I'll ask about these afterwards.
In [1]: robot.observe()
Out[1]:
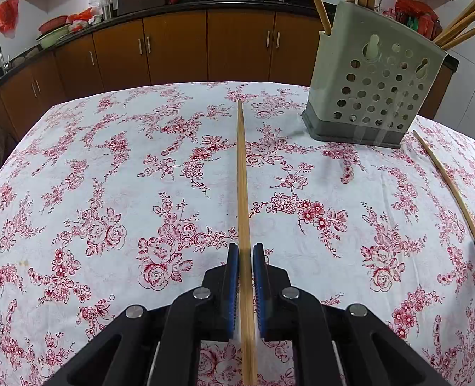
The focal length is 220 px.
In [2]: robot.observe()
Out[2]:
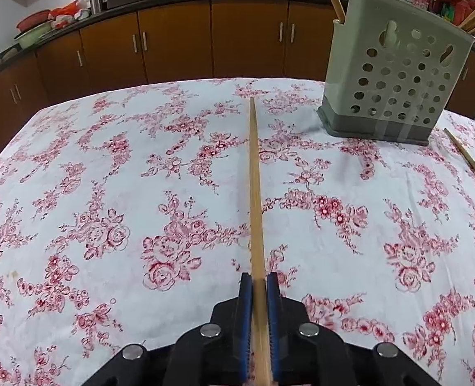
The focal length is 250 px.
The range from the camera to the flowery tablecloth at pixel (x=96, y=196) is 17.5 cm.
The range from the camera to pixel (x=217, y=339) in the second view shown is 7.2 cm.
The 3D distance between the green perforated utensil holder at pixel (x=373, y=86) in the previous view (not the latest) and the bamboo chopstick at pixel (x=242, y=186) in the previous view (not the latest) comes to 15.5 cm.
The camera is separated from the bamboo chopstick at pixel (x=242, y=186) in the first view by 15.5 cm.
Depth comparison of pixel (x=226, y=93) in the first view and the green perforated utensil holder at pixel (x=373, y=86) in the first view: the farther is pixel (x=226, y=93) in the first view.
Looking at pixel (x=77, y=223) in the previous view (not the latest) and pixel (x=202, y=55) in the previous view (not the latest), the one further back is pixel (x=202, y=55) in the previous view (not the latest).
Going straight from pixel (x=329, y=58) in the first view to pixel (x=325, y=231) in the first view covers 14.7 cm.
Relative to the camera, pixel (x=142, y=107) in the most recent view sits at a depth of 26.7 cm.
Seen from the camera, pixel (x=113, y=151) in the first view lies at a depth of 19.0 cm.
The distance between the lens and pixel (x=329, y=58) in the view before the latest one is 15.2 cm.
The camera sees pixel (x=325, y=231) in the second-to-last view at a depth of 13.9 cm.
